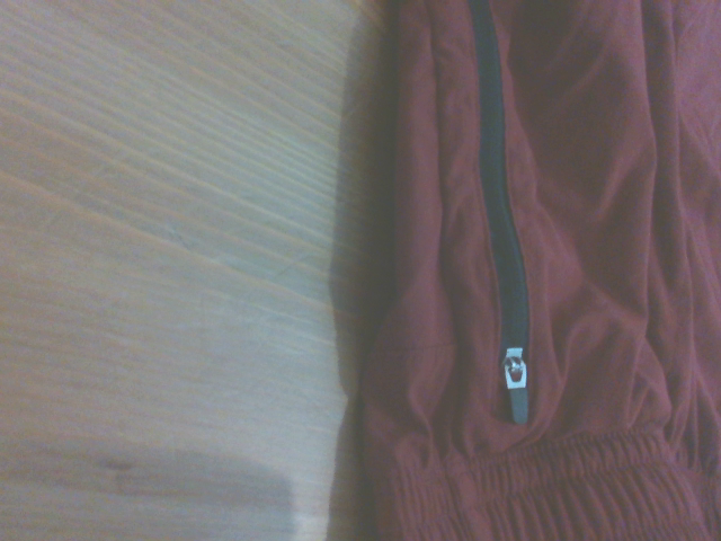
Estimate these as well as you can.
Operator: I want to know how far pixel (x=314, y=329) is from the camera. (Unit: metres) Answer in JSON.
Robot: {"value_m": 0.181}
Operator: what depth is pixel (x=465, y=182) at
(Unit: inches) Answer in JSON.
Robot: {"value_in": 7.8}
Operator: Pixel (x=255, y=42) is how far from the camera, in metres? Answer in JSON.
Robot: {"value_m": 0.176}
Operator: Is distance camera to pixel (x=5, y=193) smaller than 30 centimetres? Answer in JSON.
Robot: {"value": true}
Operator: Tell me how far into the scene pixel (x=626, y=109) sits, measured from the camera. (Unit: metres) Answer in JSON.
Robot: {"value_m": 0.230}
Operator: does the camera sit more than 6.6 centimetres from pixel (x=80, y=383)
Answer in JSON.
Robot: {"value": true}
